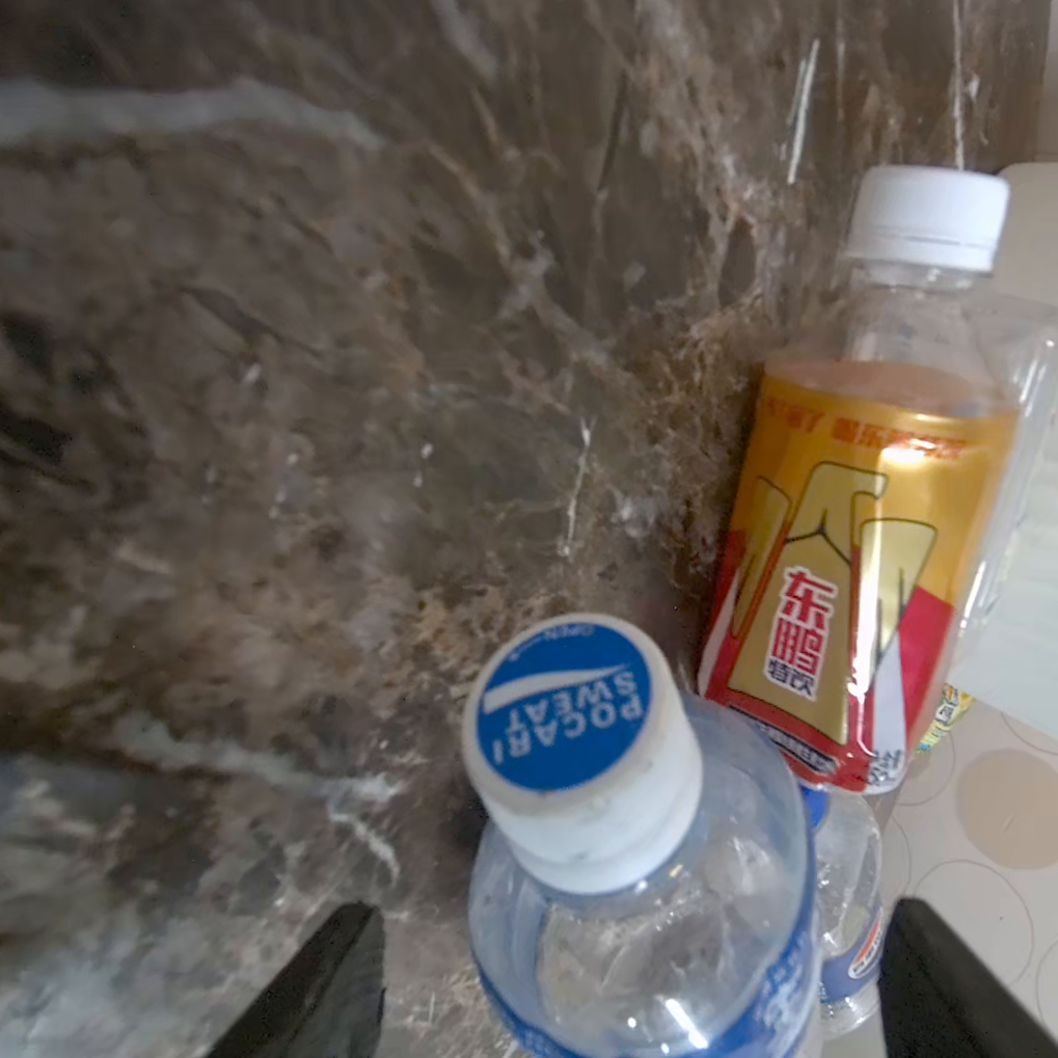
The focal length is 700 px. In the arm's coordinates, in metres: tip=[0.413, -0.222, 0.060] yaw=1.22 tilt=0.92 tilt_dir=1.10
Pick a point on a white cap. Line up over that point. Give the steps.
White cap: pixel (582, 755)
Spot straight below the gripper: (574, 907)
Gap right in the picture ≈ 0.004 m
Gap up in the picture ≈ 0.025 m
Picture right, in the arm's axes = (cos(yaw), sin(yaw)) = (cos(1.22), sin(1.22)) = (0.344, 0.939)
Picture up, in the arm's axes = (-sin(yaw), cos(yaw)) = (-0.939, 0.344)
Move = gap right × picture right + gap up × picture up = 0.004 × (0.344, 0.939) + 0.025 × (-0.939, 0.344) = (-0.022, 0.012) m
Goal = tip + move = (0.413, -0.222) + (-0.022, 0.012) = (0.391, -0.210) m
Distance to move = √((-0.022)² + 0.012²) = 0.025 m
Lined up to begin with (within 0.02 m)? 0.025 ≥ 0.02, so no
